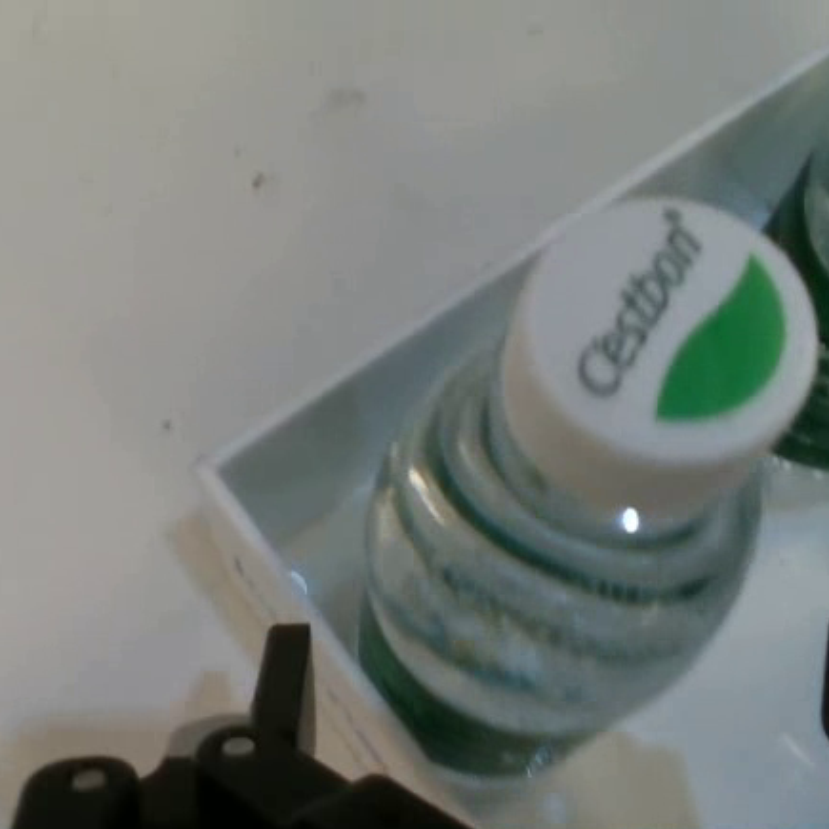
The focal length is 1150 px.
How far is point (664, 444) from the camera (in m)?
0.12
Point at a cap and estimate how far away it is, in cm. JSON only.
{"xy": [660, 357], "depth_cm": 12.3}
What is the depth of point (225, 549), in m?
0.27
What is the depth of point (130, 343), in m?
0.34
